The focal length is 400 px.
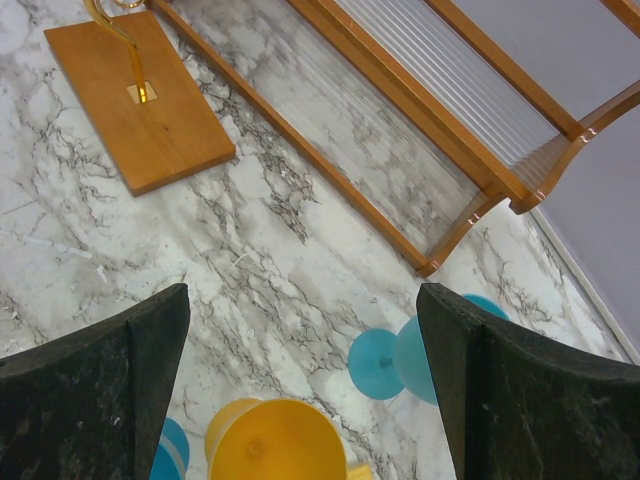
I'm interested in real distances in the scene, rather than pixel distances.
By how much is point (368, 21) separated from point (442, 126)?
0.18 meters

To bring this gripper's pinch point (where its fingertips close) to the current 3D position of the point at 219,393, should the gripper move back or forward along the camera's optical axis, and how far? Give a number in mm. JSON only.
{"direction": "forward", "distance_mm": 225}

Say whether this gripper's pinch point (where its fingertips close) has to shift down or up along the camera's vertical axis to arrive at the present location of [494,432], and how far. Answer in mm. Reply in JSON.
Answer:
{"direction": "down", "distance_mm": 24}

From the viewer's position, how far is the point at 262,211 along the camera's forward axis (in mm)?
450

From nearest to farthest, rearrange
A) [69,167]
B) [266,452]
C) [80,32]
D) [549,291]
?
1. [266,452]
2. [69,167]
3. [80,32]
4. [549,291]

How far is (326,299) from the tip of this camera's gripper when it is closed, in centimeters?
29.2

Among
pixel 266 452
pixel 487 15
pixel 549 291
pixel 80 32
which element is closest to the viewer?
pixel 266 452

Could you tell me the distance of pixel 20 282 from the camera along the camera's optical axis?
13.99 inches

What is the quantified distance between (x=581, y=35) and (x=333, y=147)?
0.30m

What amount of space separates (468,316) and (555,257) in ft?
1.79

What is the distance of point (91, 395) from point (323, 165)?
1.331ft

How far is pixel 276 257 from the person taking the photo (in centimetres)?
43.7

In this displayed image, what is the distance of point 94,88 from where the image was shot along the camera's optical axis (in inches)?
16.46

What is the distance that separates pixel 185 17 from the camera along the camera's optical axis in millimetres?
506

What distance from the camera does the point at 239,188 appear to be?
17.73 inches

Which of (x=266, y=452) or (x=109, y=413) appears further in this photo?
(x=266, y=452)

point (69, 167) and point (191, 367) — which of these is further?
point (69, 167)

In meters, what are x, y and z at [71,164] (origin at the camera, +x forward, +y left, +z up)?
(0.403, 0.259, 0.080)

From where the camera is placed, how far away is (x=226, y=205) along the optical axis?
43.9 cm

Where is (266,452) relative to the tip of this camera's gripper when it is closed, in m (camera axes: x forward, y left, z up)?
(0.155, 0.036, -0.145)

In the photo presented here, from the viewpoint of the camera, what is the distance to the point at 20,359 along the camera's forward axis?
0.263 feet

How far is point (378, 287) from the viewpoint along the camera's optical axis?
461 mm

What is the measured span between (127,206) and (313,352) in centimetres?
24.6

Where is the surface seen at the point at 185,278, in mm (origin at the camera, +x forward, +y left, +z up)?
(400, 139, -37)

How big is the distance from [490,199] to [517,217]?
129mm

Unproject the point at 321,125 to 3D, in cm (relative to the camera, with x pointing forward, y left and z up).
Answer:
(51.4, 0.1, 15.2)

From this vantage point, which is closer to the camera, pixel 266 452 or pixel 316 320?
pixel 266 452
